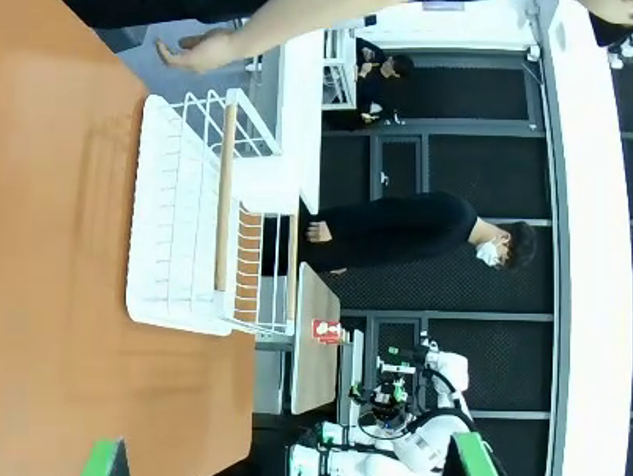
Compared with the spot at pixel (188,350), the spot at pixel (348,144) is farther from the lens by 4.5 m.
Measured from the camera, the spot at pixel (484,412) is 4.7 m away.
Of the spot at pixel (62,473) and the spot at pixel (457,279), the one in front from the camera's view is the spot at pixel (62,473).
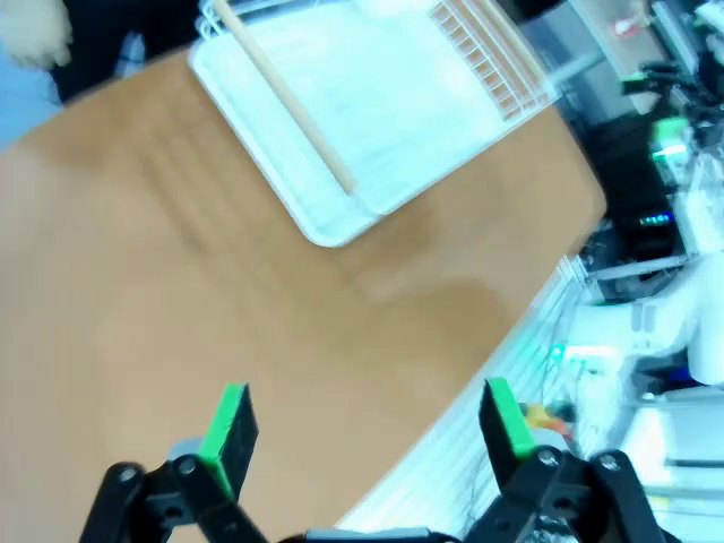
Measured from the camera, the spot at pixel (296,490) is 0.4 m away.
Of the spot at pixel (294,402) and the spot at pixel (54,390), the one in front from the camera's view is the spot at pixel (54,390).
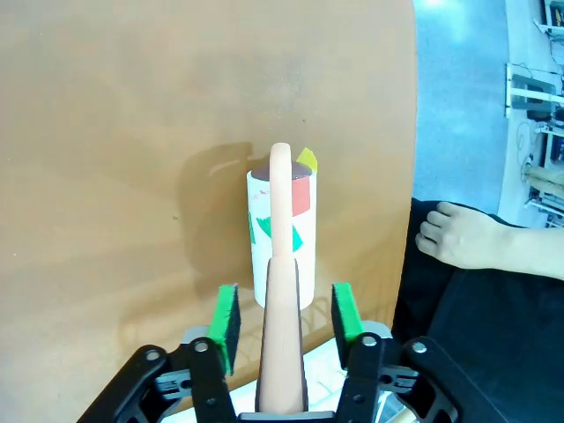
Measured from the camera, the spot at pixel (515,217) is 2.7 m away.
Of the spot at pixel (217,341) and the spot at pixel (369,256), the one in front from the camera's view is the spot at pixel (217,341).
